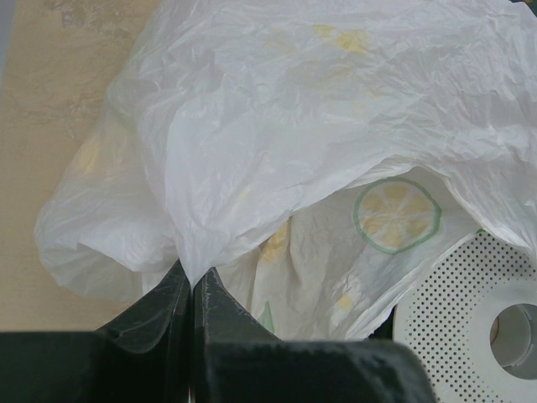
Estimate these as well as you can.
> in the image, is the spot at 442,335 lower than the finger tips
Yes.
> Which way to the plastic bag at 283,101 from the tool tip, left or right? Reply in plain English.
The plastic bag at 283,101 is positioned to the gripper's right.
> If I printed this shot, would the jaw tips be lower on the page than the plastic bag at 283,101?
Yes.
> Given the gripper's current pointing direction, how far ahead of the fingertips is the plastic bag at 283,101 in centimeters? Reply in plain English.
The gripper's remaining advance to be level with the plastic bag at 283,101 is 5.7 centimeters.
